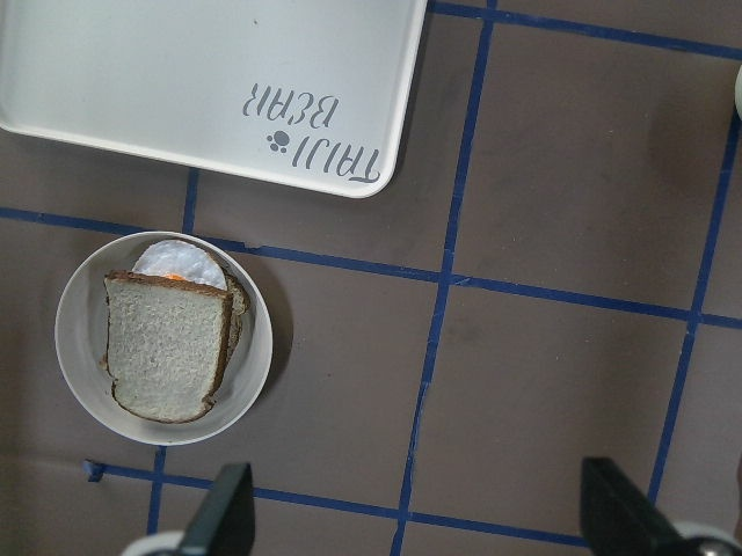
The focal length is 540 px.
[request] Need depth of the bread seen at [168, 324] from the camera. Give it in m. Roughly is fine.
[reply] Approximately 0.47 m.
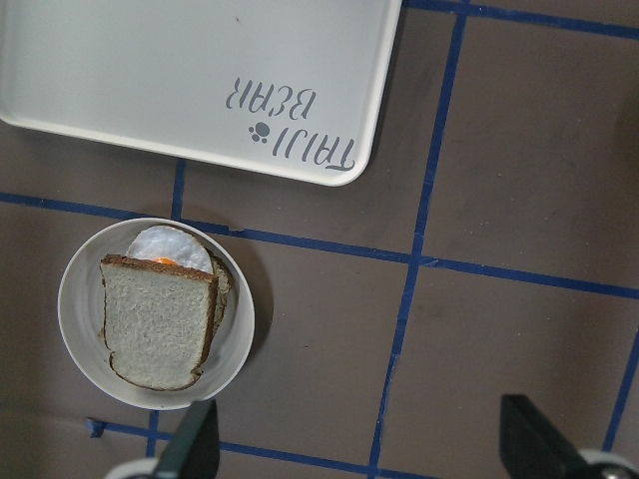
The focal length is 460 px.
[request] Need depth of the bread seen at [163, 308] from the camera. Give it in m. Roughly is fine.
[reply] Approximately 0.44 m.
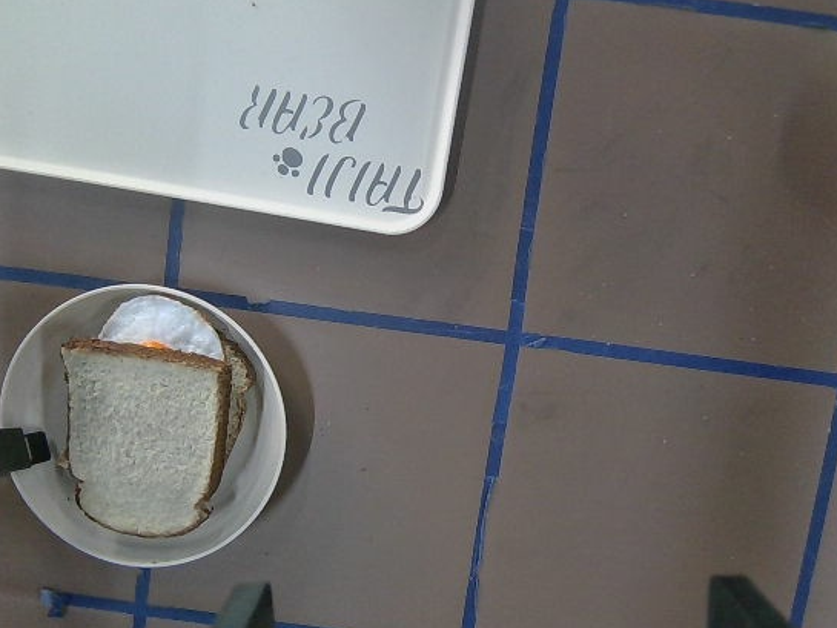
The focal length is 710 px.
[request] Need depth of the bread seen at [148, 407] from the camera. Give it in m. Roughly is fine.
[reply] Approximately 0.47 m.
